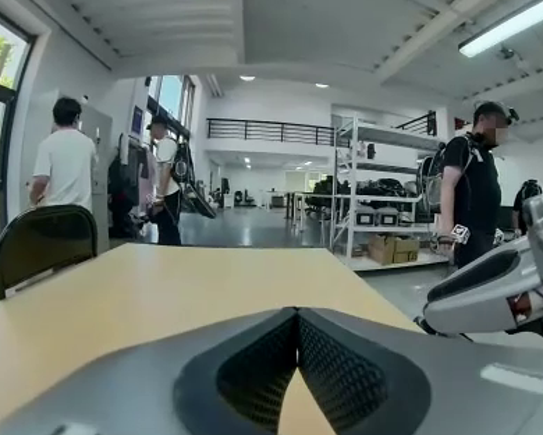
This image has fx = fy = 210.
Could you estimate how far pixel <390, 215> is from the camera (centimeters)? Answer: Around 226.6 centimeters.
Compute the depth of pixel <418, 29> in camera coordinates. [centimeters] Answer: Around 136.8 centimeters.
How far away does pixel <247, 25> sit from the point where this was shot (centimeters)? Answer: Around 173.1 centimeters.
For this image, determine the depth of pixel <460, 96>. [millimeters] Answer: Around 2364 millimeters.
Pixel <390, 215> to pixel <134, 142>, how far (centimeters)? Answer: Around 366.9 centimeters.
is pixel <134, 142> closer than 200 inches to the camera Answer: Yes.
